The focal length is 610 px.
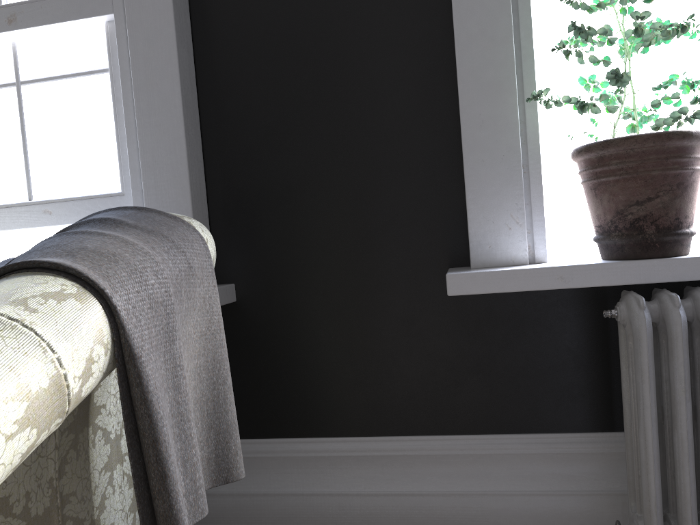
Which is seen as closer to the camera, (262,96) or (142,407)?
(142,407)

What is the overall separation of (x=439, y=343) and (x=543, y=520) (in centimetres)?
68

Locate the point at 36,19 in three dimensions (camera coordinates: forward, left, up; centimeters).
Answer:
(220, 114, 93)

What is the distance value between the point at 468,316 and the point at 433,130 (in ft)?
2.13

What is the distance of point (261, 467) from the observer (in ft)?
7.36

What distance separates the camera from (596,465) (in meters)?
2.02

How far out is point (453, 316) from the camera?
2.10 meters

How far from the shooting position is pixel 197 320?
3.75 ft

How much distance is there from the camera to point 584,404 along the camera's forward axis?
203 cm

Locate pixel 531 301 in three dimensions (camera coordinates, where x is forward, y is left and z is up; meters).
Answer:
(2.04, -0.61, -0.09)

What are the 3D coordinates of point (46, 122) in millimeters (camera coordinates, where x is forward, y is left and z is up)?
(2307, 1154, 578)

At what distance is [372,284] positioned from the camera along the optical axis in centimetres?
214

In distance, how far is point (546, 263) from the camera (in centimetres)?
190

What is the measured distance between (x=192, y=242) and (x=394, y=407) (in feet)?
3.98

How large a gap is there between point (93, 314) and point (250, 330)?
4.66ft

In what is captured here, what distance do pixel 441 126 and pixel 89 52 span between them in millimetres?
1335

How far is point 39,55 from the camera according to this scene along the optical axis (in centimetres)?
229

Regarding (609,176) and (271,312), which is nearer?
(609,176)

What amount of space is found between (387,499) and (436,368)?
50 cm

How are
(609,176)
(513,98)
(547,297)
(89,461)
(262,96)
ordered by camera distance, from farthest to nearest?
(262,96) > (547,297) > (513,98) > (609,176) > (89,461)

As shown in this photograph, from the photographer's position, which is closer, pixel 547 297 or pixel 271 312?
pixel 547 297

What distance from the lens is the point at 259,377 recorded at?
7.36ft

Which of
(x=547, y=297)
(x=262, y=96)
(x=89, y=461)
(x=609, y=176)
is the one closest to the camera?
(x=89, y=461)
